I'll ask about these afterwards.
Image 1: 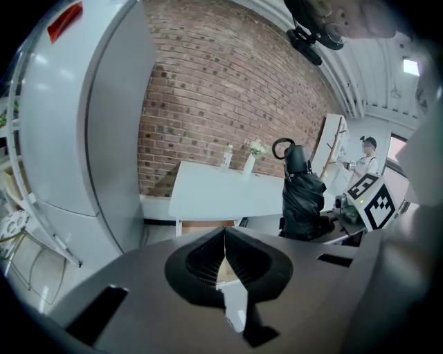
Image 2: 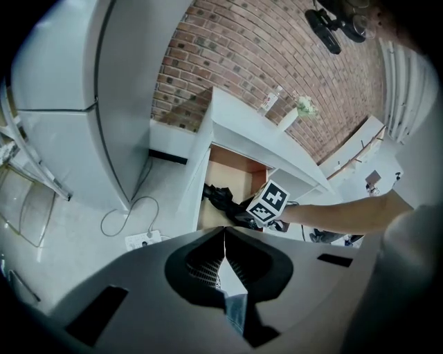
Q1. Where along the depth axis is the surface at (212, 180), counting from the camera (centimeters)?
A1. 42.4 centimetres.

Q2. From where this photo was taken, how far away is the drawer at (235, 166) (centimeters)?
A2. 46.8 centimetres.

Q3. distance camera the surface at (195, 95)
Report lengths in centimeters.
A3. 58.3 centimetres.

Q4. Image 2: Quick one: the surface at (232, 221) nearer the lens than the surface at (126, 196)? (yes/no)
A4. Yes.

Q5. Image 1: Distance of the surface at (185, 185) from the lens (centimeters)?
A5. 51.8 centimetres.

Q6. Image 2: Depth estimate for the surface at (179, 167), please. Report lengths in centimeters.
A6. 94.4 centimetres.

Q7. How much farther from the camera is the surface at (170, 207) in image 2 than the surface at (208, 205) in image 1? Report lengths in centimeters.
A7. 27.6 centimetres.

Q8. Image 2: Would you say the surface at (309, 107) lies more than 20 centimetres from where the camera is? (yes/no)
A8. Yes.

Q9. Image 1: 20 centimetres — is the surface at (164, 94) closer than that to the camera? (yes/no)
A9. No.

